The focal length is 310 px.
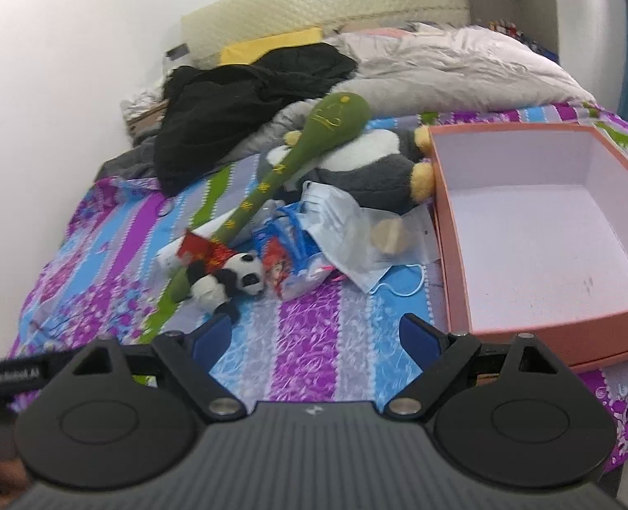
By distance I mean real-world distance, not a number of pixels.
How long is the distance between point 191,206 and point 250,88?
30.9cm

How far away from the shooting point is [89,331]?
44.8 centimetres

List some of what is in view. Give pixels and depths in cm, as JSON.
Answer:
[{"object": "orange box", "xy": [535, 237], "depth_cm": 35.8}, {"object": "face mask", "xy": [344, 233], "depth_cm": 40.7}, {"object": "long green plush club", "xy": [303, 154], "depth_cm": 45.6}, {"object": "grey penguin plush", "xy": [373, 170], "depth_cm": 40.6}]

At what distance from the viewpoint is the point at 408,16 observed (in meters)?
1.378

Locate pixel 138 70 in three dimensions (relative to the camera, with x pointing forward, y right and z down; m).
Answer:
(1.625, -1.251, -1.290)

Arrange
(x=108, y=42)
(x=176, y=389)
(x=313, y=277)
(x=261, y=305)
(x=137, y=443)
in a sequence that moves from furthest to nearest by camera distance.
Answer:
(x=108, y=42) → (x=261, y=305) → (x=313, y=277) → (x=176, y=389) → (x=137, y=443)

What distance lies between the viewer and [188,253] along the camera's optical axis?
1.473 feet

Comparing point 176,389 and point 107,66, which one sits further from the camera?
point 107,66

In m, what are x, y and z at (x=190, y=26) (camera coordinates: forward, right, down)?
(1.476, -0.810, -1.477)

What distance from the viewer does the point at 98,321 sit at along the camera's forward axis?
18.18 inches

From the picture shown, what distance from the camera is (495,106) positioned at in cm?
57.5

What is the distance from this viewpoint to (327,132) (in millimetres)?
442

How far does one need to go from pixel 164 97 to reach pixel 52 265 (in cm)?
140.7

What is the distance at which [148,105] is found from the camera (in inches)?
61.77

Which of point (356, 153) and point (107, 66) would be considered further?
point (107, 66)

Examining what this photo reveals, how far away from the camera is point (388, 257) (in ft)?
1.301

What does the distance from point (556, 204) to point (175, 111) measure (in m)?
0.892

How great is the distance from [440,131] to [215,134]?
489 millimetres
